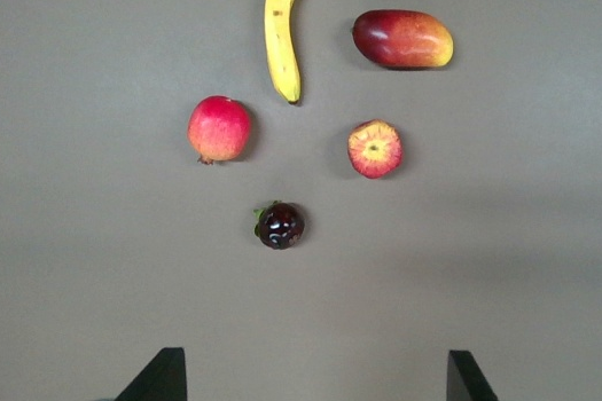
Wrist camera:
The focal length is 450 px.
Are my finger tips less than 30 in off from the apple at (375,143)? Yes.
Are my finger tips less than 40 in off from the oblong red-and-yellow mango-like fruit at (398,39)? Yes.
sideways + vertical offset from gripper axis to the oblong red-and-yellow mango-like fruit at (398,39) 2.8 in to the right; 8.8 in up.
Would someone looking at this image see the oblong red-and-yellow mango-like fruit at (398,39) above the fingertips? Yes.
